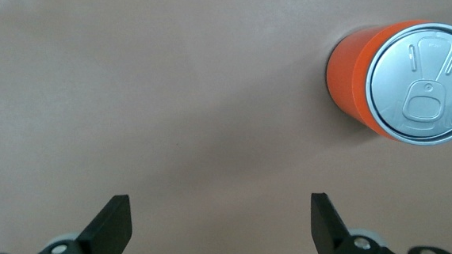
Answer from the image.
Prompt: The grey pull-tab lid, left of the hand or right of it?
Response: right

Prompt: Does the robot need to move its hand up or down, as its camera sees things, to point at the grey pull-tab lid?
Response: up

